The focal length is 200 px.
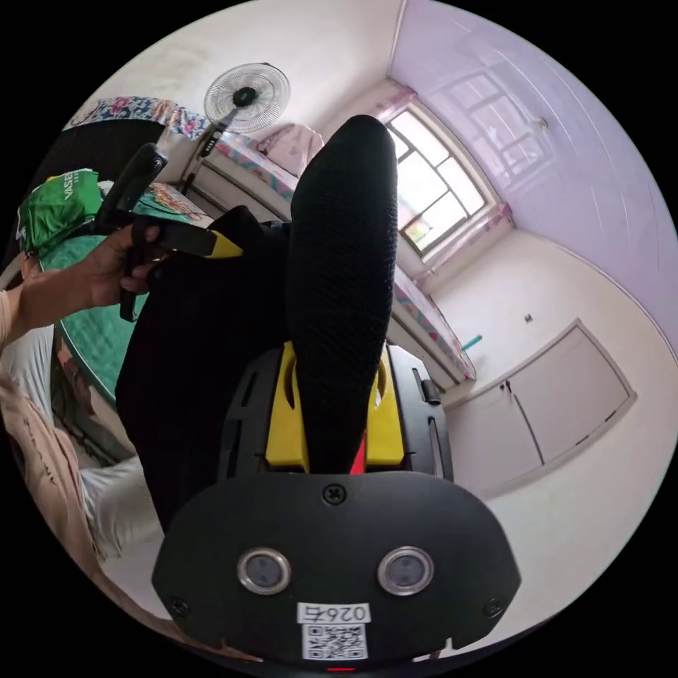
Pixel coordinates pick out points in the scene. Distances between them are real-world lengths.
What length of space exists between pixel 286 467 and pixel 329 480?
0.066 ft

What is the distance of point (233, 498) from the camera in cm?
4.1

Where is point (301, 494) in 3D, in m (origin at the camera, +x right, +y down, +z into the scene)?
(-0.011, 0.041, 0.044)

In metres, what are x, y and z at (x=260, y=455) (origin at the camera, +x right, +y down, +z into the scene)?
(-0.029, 0.039, 0.060)

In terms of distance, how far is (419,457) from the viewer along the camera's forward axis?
0.060 m

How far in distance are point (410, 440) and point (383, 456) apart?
12mm

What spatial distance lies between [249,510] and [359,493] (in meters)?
0.031

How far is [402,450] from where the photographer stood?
63 millimetres

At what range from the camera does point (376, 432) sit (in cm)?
6.9

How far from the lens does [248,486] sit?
45 millimetres

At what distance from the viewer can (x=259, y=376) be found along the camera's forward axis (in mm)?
89

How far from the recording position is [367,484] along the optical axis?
47mm

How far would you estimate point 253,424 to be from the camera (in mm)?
69

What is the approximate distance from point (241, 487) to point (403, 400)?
0.222 feet

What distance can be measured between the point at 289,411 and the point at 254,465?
0.025 metres

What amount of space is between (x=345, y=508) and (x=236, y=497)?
31 mm

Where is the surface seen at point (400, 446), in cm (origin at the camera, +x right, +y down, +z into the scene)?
(2.1, 3.7, 6.4)

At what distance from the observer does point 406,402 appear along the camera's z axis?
3.08 inches
